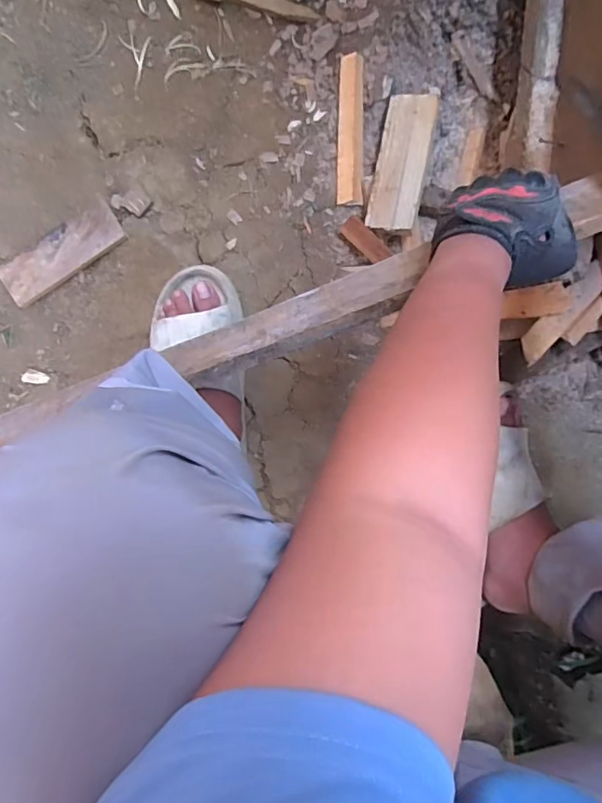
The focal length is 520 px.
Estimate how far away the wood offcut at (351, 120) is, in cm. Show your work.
Endpoints: (352, 53), (349, 206)
True span ≈ 19.4 cm
Span in pixels = √((352 − 349)² + (206 − 53)²) = 153 px
Distance from the camera = focal length × true span ÷ span in pixels = 520 × 19.4 ÷ 153 = 65.9 cm
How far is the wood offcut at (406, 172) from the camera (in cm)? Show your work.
Endpoints: (417, 95), (388, 232)
True span ≈ 17.3 cm
Span in pixels = √((417 − 388)² + (232 − 95)²) = 140 px
Distance from the camera = focal length × true span ÷ span in pixels = 520 × 17.3 ÷ 140 = 64.3 cm
